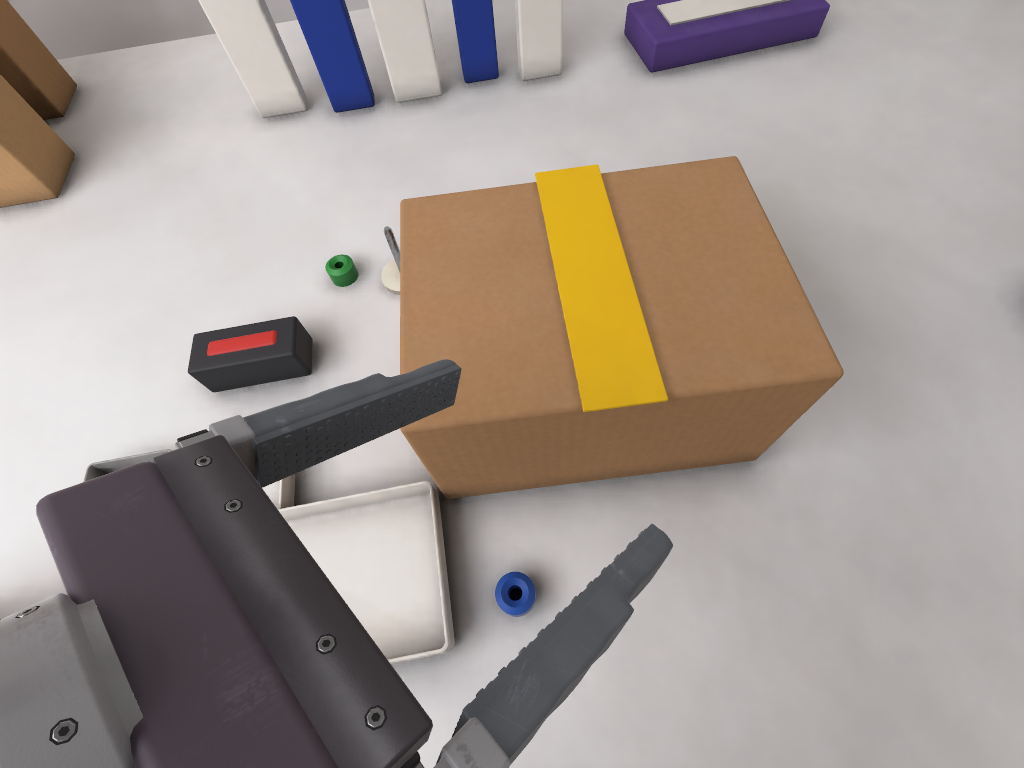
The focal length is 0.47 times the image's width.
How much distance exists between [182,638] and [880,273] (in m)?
0.747

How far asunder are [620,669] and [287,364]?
45.9 cm

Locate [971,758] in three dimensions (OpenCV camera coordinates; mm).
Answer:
(355, 289, 387)

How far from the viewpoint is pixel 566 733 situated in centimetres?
41.2

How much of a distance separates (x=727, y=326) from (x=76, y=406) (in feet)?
2.363

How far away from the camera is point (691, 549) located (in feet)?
1.555

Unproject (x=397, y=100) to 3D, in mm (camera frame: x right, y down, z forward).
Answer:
(-191, -474, 838)

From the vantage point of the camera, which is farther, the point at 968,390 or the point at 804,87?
the point at 804,87

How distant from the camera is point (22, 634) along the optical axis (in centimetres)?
10.2

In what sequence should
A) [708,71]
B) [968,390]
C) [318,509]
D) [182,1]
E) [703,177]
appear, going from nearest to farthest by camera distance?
1. [703,177]
2. [318,509]
3. [968,390]
4. [708,71]
5. [182,1]

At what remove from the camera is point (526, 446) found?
1.332 ft

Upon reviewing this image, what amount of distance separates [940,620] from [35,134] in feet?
4.213

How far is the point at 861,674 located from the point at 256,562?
0.498 meters

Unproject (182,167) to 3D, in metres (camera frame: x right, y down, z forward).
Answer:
(-0.527, -0.346, 0.802)

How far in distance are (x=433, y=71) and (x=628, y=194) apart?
54.0 cm

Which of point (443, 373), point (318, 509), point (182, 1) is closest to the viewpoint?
point (443, 373)

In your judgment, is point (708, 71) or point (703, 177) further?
point (708, 71)

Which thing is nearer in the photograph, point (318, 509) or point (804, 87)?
point (318, 509)

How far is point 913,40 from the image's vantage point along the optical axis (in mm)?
830

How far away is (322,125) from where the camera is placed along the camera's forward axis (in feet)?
2.722

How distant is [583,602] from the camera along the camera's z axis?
0.517 ft

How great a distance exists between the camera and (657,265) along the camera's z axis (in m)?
0.410

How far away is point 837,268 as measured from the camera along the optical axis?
24.36 inches
